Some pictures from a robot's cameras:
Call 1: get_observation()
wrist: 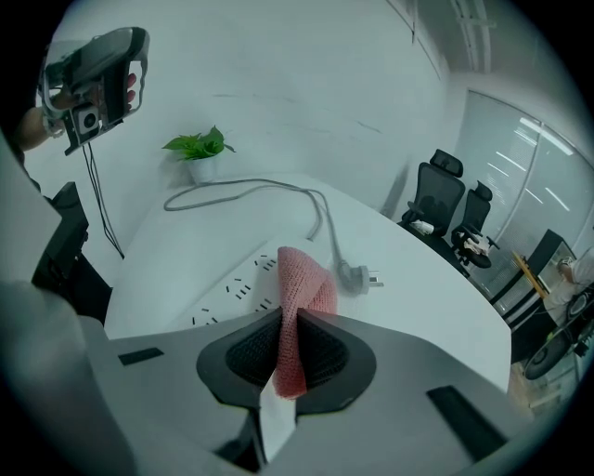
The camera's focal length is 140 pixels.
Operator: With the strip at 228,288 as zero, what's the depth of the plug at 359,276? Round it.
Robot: 3 cm.
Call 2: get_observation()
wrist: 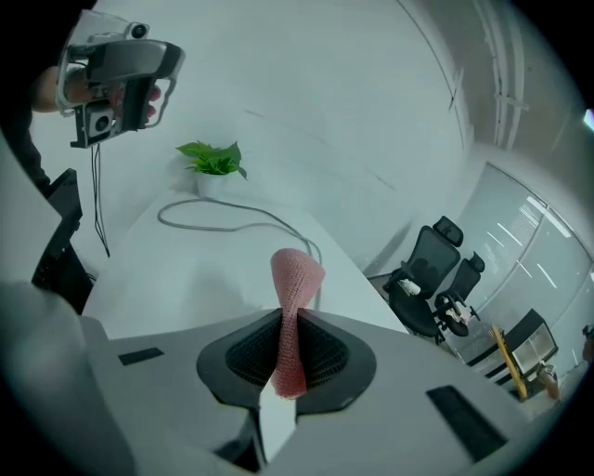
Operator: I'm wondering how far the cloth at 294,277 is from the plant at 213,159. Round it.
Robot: 40 cm.
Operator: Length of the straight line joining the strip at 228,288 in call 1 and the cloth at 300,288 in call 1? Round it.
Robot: 7 cm.
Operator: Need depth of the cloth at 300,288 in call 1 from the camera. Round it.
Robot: 11 cm.
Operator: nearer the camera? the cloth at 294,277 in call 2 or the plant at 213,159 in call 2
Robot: The cloth.
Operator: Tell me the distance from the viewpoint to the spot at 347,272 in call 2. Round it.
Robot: 37 cm.
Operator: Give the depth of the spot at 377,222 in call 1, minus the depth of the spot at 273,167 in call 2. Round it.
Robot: -17 cm.
